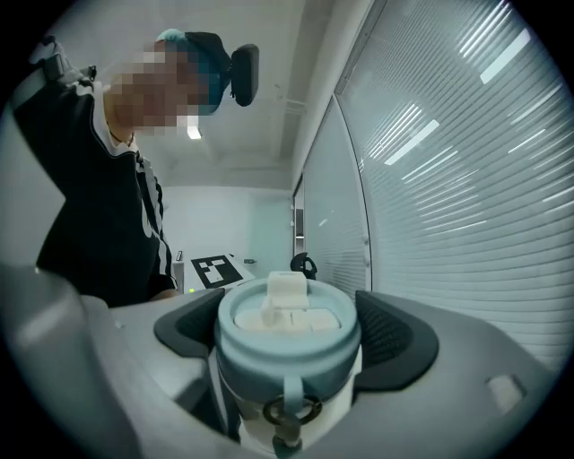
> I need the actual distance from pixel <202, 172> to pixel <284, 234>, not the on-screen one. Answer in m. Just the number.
2.31
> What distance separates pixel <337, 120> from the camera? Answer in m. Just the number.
0.83
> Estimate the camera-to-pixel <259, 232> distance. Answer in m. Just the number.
2.51
